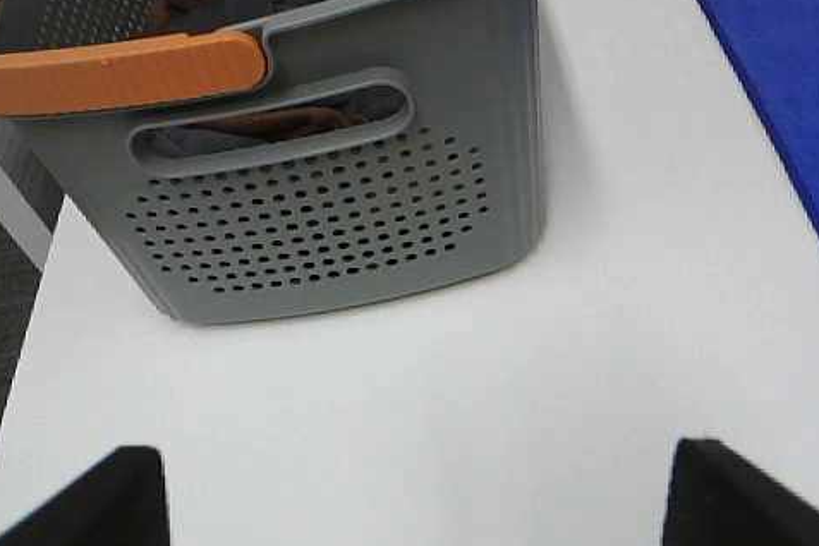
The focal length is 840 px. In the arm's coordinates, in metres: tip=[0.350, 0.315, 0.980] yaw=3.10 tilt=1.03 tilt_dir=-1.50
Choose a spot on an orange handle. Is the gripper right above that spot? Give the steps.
Orange handle: pixel (74, 54)
Going straight down, the gripper lands: below the image
Error right in the image ≈ -0.140 m
Error up in the image ≈ 0.216 m
Image right, in the arm's axes = (cos(yaw), sin(yaw)) = (cos(3.10), sin(3.10)) = (-0.999, 0.042)
Image up, in the arm's axes = (-sin(yaw), cos(yaw)) = (-0.042, -0.999)
Move = error right × image right + error up × image up = -0.140 × (-0.999, 0.042) + 0.216 × (-0.042, -0.999) = (0.131, -0.222) m
New position = tip + move = (0.350, 0.315) + (0.131, -0.222) = (0.481, 0.093) m
Length of the move = √(0.131² + (-0.222)²) = 0.258 m
Lined up (within 0.02 m)? 0.258 ≥ 0.02, so no
